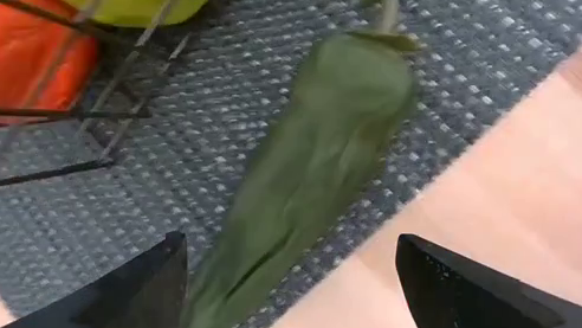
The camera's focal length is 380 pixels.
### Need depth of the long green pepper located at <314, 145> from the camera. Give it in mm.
The depth is 115 millimeters.

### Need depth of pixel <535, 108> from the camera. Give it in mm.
The depth is 127 millimeters.

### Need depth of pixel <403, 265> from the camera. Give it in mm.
The depth is 105 millimeters.

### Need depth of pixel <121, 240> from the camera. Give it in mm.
The depth is 162 millimeters.

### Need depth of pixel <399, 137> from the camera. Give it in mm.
The depth is 136 millimeters.

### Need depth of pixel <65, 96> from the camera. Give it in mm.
The depth is 131 millimeters.

